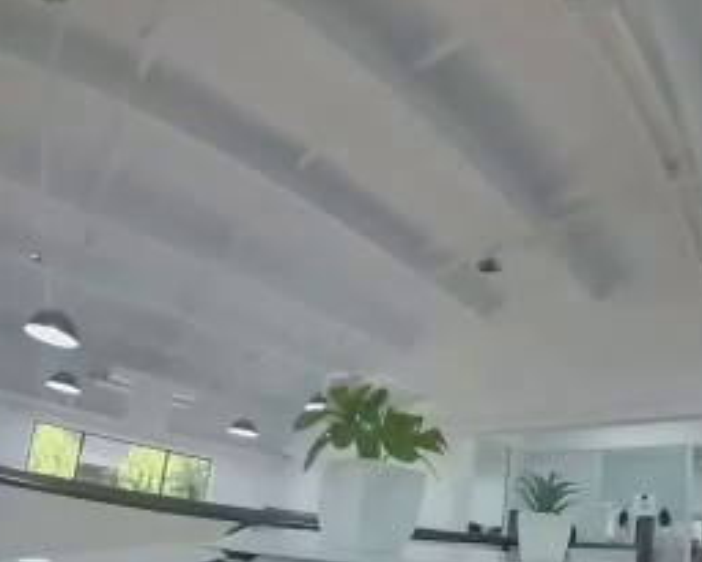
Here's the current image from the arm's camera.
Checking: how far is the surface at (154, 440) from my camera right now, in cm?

526.4 centimeters.

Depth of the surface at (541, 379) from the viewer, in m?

4.010 meters.

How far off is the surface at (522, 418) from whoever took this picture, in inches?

156.5 inches.

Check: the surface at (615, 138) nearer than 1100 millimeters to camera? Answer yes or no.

No.

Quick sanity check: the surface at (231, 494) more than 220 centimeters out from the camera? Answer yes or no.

Yes.

